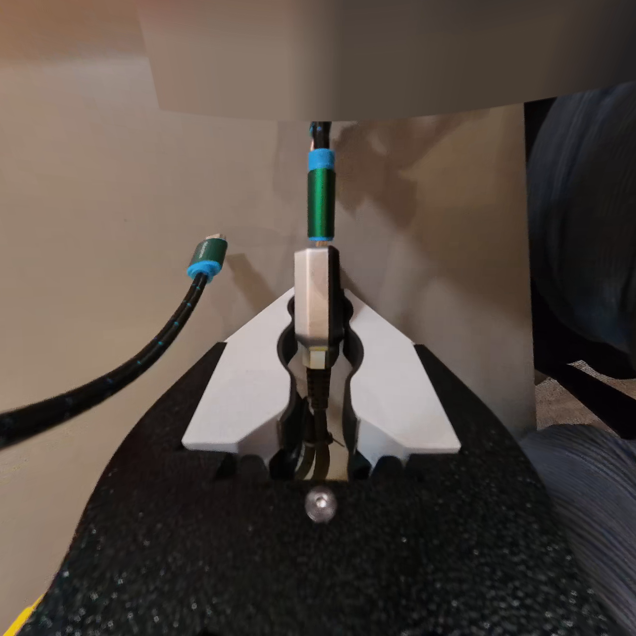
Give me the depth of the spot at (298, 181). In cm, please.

17.5cm

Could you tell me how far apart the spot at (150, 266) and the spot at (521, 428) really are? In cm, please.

32.7cm

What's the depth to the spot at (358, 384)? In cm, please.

7.9cm

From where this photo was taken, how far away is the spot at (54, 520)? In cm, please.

23.2cm

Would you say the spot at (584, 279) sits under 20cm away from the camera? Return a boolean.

False

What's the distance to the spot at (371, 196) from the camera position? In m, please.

0.180m

